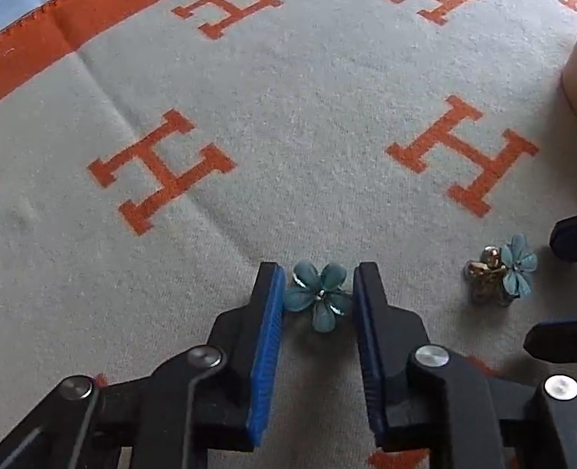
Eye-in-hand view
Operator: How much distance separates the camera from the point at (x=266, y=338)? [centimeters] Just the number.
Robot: 9.6
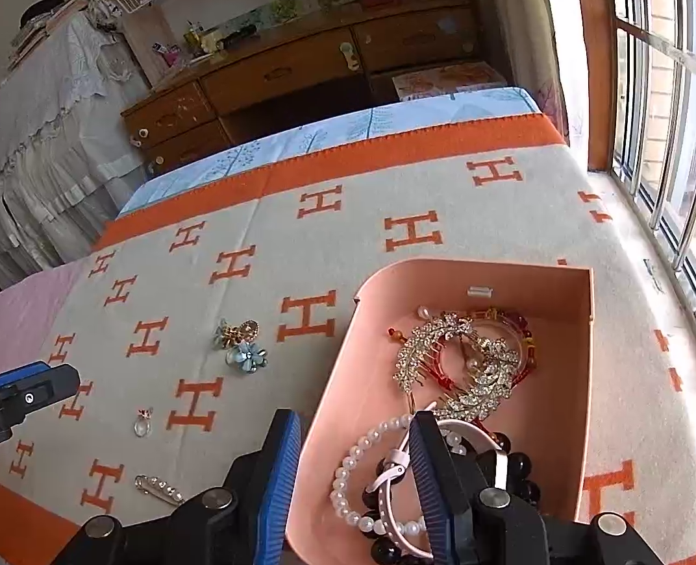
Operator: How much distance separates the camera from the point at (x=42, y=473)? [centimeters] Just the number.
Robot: 27.8
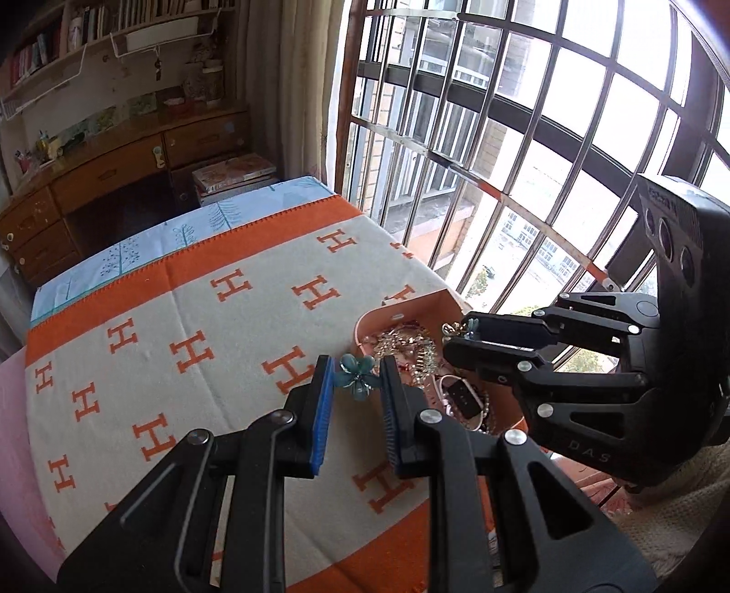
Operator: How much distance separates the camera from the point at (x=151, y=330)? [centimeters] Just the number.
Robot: 28.3
